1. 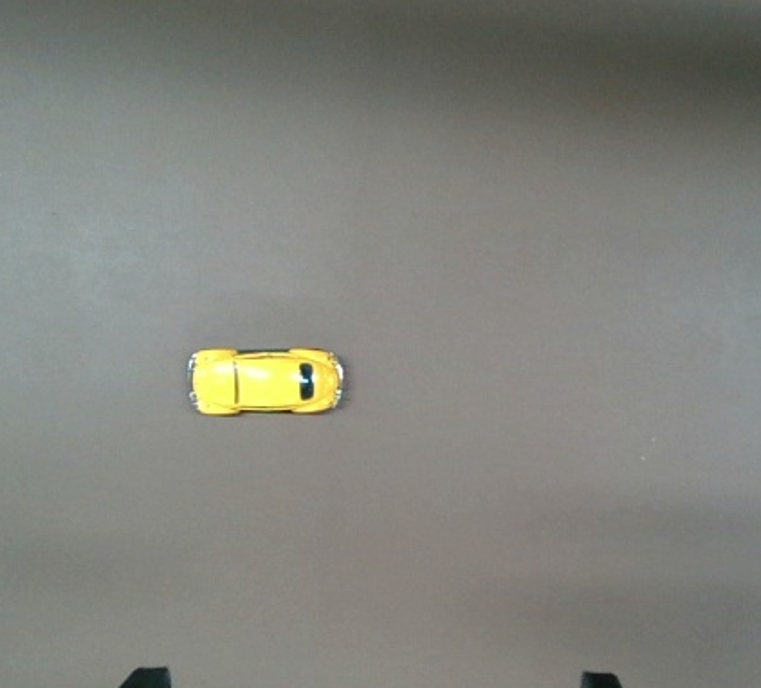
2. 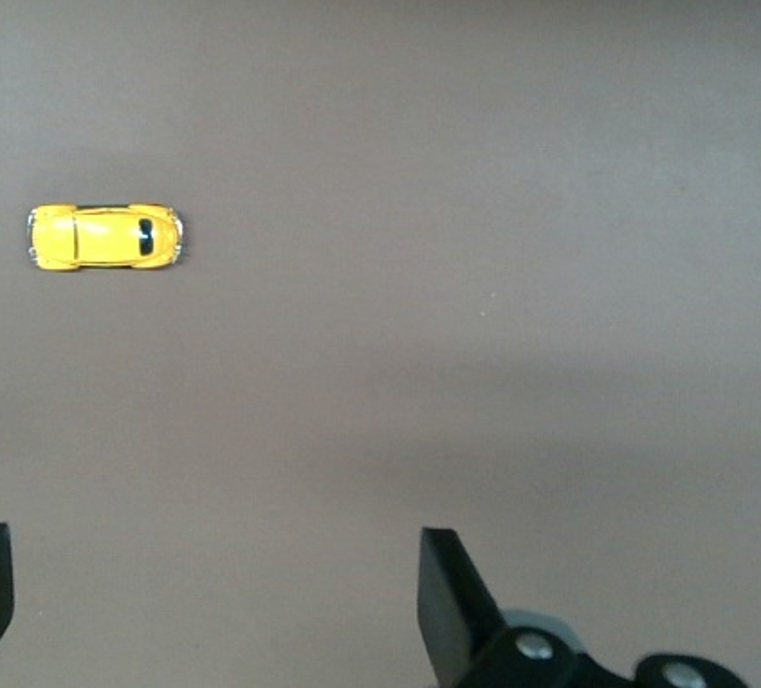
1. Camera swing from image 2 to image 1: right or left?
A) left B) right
A
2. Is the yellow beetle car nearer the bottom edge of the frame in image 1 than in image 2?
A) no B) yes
B
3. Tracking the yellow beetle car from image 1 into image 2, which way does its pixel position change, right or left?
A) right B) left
B
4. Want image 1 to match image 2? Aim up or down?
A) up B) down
B
